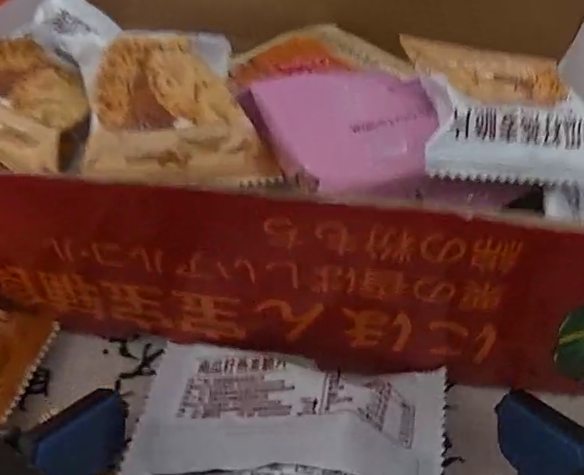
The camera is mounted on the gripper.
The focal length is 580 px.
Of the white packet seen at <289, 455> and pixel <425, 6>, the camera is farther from pixel <425, 6>.
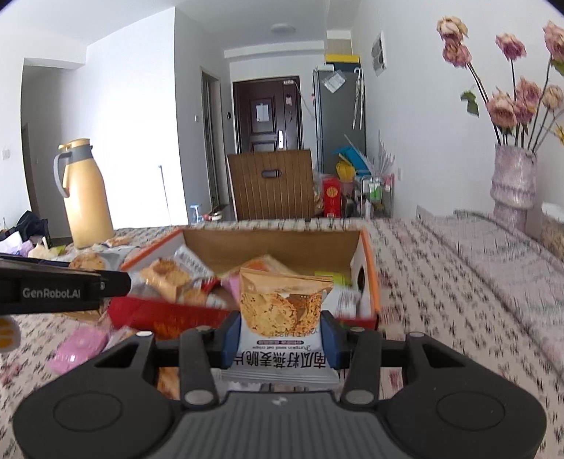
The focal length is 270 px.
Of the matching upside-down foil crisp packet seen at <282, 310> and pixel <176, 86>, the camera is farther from pixel <176, 86>.
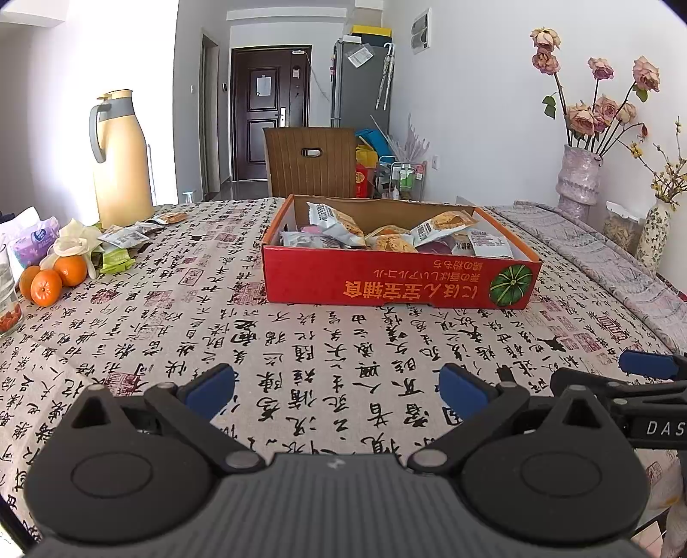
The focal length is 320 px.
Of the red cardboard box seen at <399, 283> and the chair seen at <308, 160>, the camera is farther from the chair.
